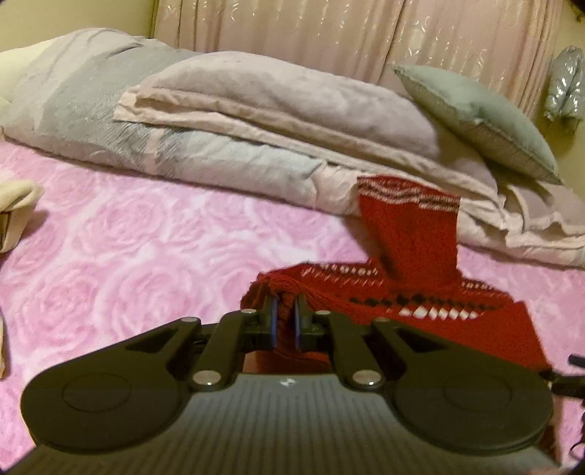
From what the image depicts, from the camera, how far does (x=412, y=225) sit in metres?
0.379

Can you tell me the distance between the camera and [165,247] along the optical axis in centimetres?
32.2

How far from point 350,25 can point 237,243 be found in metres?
1.418

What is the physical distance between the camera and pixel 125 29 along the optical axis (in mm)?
928

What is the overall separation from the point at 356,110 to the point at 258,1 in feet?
4.210

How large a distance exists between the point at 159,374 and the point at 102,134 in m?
0.469

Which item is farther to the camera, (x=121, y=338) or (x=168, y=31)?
(x=168, y=31)

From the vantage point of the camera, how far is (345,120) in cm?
39.2

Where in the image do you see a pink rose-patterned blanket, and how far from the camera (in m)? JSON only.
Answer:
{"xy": [146, 249], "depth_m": 0.312}

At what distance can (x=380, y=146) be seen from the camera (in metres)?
0.404

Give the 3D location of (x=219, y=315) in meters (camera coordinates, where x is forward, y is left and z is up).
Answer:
(0.273, 0.072, -0.086)

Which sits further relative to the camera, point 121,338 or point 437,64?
point 437,64

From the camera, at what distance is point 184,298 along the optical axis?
277 mm

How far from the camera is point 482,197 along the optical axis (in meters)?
0.421

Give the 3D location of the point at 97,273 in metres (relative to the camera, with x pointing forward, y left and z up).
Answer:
(0.267, 0.227, -0.046)

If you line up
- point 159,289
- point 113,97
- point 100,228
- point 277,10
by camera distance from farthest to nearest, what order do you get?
point 277,10 → point 113,97 → point 100,228 → point 159,289

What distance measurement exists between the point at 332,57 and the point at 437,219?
126.5 centimetres

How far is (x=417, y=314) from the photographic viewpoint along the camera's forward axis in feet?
1.000
